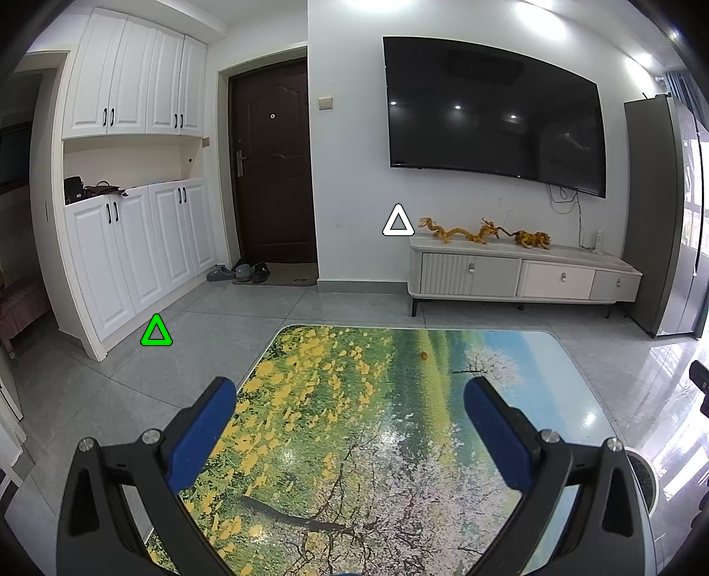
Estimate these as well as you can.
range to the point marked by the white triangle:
1.58 metres.
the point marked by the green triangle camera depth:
1.47 metres.
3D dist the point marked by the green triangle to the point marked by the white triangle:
1.73 metres.
